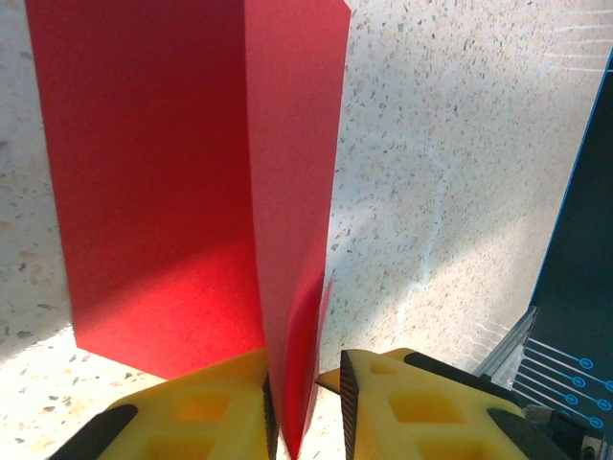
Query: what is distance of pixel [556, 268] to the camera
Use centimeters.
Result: about 59.3 cm
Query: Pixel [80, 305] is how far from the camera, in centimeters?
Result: about 9.4 cm
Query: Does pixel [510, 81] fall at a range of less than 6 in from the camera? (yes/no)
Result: no
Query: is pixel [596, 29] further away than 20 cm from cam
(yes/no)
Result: yes
